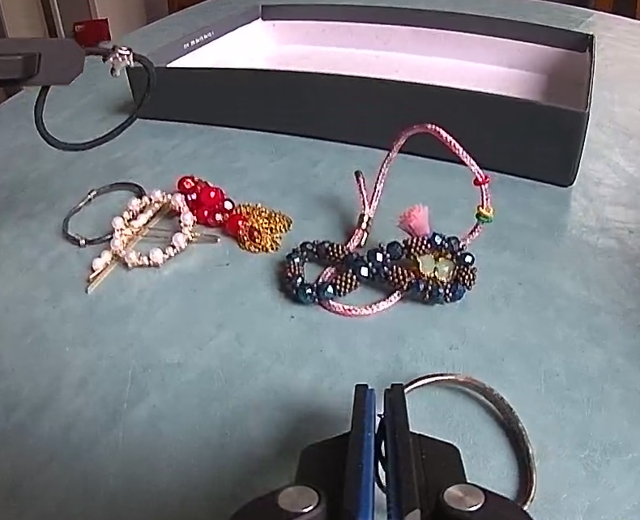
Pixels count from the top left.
how far away is pixel (75, 482) from the metal charm at pixel (121, 59)
Answer in inches. Return JSON.
=> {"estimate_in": 6}
how far away is the pearl clip at pixel (146, 236) from pixel (189, 418)
Answer in inches. Return JSON.
=> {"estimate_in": 4}
how far away is pixel (550, 376) from pixel (174, 156)
Answer in inches. Return JSON.
=> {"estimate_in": 9}
